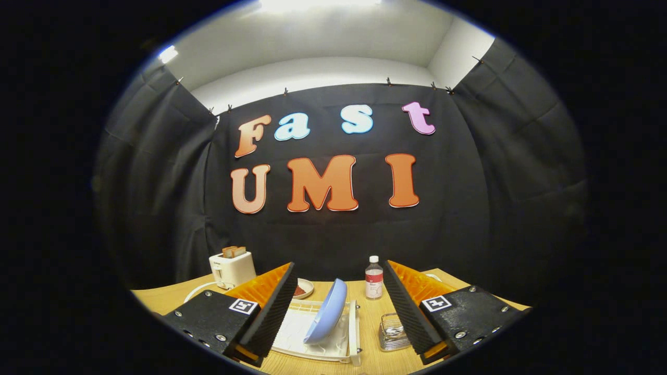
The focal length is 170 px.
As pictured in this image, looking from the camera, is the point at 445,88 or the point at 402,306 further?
the point at 445,88

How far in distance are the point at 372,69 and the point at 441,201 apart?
4.482 ft

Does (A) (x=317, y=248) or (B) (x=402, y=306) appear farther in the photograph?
(A) (x=317, y=248)

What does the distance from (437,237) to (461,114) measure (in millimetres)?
935

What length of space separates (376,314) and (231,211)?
3.045 feet

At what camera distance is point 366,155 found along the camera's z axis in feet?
2.68

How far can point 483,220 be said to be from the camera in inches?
26.32

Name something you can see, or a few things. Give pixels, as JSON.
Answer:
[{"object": "white plastic dish rack", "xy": [313, 341]}]

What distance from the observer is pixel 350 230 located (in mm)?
757

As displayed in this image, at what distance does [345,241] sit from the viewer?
2.459ft

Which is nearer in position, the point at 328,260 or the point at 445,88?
the point at 328,260

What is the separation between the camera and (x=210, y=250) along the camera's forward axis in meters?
0.79

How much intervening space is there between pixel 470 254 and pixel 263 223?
112.0 cm

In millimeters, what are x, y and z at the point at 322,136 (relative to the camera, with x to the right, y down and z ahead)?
(-87, -356, 868)

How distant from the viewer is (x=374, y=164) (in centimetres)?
80.4

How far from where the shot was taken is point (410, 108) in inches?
33.80

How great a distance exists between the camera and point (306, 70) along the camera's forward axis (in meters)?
1.13

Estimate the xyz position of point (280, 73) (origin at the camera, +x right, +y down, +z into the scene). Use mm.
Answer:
(-561, -1335, 1156)
